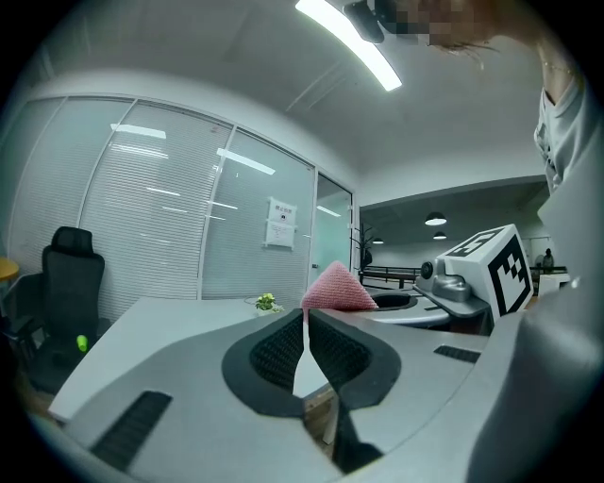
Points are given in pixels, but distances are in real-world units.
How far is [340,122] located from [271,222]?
7.344ft

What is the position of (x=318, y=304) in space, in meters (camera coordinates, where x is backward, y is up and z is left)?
(-0.125, -0.059, -0.015)

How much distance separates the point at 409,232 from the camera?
3.266m

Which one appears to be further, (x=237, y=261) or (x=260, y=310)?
(x=237, y=261)

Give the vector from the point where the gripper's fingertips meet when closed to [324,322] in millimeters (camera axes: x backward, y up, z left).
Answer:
(22, -2, -7)

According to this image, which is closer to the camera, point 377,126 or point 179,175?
point 179,175

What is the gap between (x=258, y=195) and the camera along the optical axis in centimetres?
124.6

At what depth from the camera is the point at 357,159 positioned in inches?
96.96

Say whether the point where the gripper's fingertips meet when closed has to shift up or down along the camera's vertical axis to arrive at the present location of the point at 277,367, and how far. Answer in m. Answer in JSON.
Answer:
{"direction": "down", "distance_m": 0.021}

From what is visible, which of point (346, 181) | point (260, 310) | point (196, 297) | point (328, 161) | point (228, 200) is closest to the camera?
point (260, 310)

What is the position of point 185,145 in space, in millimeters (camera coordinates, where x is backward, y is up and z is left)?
(-830, 764, 939)

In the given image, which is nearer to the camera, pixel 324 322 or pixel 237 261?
pixel 324 322

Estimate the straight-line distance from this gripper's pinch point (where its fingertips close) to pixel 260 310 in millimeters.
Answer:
781

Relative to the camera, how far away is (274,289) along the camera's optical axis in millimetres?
1305

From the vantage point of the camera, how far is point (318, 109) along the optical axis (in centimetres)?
178.2

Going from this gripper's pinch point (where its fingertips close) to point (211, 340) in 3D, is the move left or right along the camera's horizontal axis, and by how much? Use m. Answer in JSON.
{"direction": "left", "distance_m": 0.053}

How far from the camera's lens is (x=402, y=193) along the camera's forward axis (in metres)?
1.860

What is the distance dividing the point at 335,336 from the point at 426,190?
246.1cm

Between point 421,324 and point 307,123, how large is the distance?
2.368 meters

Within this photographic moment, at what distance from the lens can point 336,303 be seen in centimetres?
11.8

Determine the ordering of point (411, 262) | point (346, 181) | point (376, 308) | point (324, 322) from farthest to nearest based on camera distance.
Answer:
point (411, 262) → point (346, 181) → point (376, 308) → point (324, 322)

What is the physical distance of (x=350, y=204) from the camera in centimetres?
229.4

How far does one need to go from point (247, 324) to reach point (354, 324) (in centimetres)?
6.6

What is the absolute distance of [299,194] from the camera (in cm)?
154.8

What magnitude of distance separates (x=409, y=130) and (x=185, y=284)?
3626mm

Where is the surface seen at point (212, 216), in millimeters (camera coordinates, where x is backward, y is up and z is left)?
(-1001, 185, 695)

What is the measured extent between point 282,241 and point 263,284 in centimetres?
44.1
